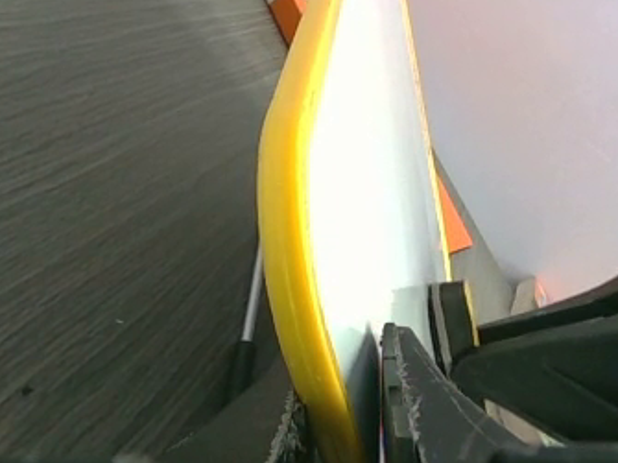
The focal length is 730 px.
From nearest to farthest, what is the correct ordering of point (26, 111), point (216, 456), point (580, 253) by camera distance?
point (216, 456)
point (26, 111)
point (580, 253)

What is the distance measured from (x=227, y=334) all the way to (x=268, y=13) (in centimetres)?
30.2

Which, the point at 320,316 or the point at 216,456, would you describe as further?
the point at 320,316

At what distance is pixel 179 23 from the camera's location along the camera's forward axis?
0.414 meters

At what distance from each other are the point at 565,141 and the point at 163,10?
1.733 feet

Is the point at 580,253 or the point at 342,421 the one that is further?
the point at 580,253

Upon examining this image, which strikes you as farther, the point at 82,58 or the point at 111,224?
the point at 82,58

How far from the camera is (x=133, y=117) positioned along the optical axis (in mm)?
333

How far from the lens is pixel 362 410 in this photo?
4.64 inches

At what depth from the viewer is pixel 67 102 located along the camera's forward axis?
29.9cm

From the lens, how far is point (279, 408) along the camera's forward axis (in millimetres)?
96

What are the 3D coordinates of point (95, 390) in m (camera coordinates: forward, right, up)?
(0.242, -0.069, -0.052)

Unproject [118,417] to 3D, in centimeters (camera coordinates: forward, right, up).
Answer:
(24.5, -6.3, -6.2)

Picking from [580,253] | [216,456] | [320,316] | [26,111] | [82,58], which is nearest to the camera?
[216,456]

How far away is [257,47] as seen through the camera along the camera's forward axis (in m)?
0.494

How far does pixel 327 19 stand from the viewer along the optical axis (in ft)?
0.482

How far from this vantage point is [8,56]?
0.282 metres

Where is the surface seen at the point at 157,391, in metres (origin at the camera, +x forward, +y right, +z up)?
(0.266, -0.054, -0.058)

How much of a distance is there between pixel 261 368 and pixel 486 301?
420 millimetres

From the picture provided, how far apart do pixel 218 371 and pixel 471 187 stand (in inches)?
23.25

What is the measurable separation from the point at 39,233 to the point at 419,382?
0.185 meters

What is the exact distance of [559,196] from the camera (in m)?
0.806

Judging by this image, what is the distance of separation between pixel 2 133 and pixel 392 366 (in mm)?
197
